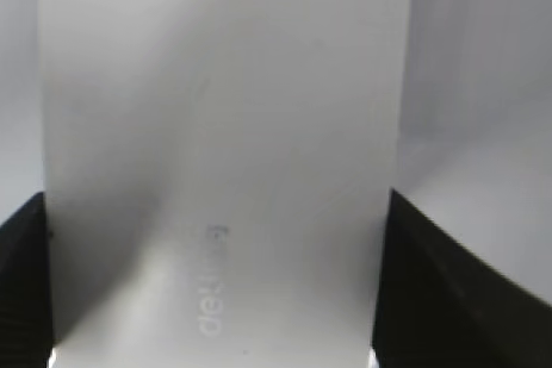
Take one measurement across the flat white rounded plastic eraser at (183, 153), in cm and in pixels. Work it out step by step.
Physical span ≈ 6.1 cm
Edges: (44, 153), (395, 153)
Apparent span = 395 − 44 = 351 px
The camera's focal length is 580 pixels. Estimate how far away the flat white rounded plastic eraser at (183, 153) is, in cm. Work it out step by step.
Depth = focal length × physical span / apparent span = 580 × 6.1 / 351 = 10.1 cm
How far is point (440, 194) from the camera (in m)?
0.137
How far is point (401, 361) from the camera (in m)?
0.098
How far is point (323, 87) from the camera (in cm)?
9.8
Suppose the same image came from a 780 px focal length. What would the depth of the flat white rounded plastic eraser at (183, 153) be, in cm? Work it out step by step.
Depth = focal length × physical span / apparent span = 780 × 6.1 / 351 = 13.6 cm
